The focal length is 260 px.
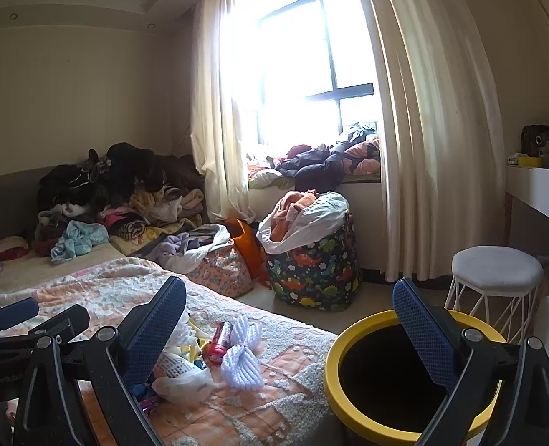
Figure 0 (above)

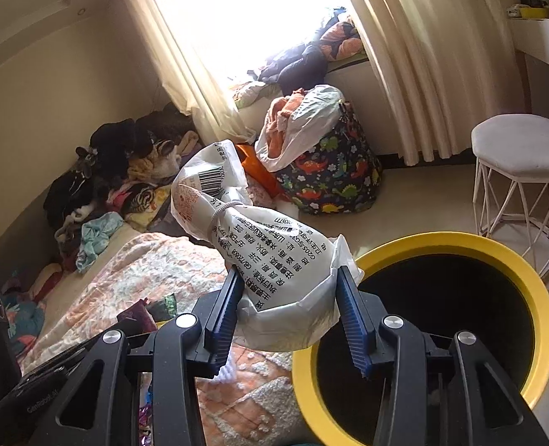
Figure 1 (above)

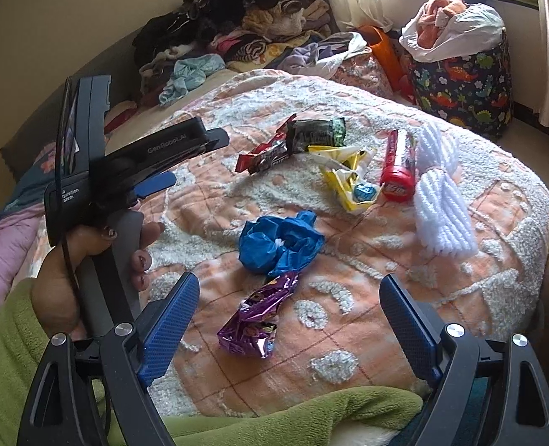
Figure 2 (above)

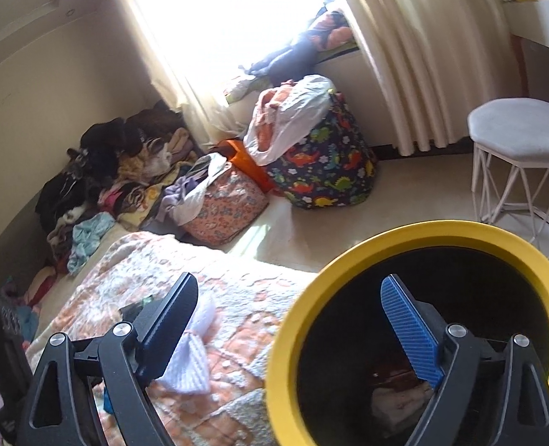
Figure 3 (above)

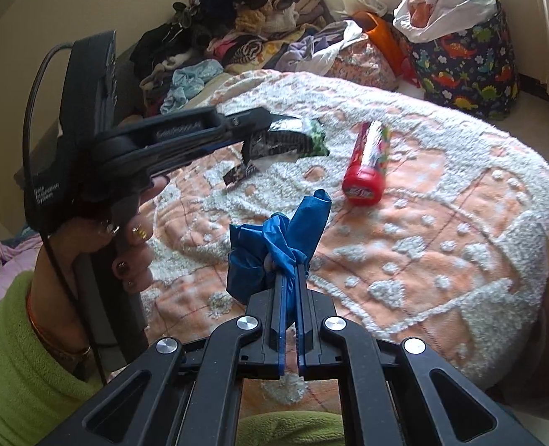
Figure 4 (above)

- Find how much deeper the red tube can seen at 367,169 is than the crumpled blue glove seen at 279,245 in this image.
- It's 0.07 m deeper.
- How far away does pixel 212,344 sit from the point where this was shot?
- Roughly 0.07 m from the viewpoint.
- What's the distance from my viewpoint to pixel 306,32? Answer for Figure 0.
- Roughly 2.09 m from the viewpoint.
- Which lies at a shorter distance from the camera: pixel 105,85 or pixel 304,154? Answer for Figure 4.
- Pixel 105,85, it seems.
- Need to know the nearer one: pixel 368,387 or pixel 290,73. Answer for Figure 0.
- The nearer one is pixel 368,387.
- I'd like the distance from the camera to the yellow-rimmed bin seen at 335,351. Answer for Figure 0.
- 0.32 m or so.
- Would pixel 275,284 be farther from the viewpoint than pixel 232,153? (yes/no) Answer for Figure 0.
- no
